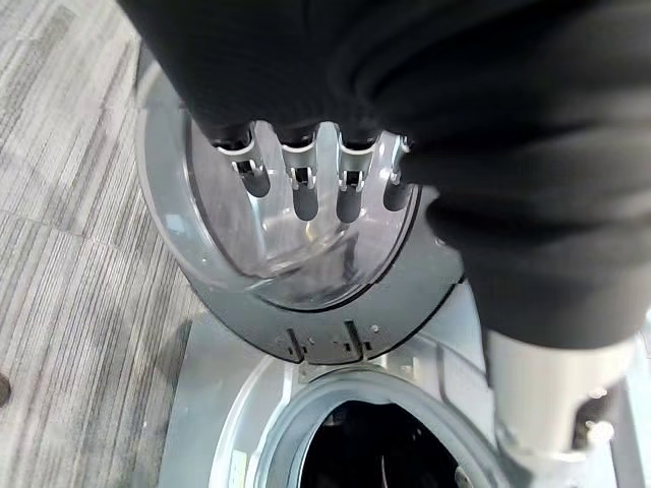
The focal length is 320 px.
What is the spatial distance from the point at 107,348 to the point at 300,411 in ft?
1.085

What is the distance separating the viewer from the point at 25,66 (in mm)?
471

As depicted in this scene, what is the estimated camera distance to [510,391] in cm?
7.0

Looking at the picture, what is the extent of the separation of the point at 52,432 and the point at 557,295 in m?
0.604

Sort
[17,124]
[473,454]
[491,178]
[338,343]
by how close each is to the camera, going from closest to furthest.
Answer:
1. [491,178]
2. [473,454]
3. [338,343]
4. [17,124]

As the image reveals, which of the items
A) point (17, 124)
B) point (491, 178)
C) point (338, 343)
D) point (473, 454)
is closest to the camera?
point (491, 178)

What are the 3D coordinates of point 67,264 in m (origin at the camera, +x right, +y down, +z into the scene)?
(-0.397, 0.003, 0.472)

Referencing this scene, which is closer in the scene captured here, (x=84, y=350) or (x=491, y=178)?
(x=491, y=178)

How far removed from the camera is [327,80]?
2.57 inches

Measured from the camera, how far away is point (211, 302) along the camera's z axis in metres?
0.416

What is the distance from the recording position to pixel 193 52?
65 mm

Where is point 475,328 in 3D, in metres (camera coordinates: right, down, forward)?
(0.131, 0.061, 0.289)

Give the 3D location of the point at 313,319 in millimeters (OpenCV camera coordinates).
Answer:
(-20, 61, 334)

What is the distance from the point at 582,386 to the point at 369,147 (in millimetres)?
103

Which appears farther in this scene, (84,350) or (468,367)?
(84,350)

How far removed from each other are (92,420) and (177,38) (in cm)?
57.8

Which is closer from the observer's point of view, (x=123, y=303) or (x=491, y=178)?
(x=491, y=178)

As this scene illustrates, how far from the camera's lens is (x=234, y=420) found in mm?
428

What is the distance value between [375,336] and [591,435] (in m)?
0.236

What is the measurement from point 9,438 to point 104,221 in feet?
1.063

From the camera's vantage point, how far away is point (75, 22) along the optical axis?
53.8cm

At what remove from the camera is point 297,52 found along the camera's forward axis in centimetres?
6.0

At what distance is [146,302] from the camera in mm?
545
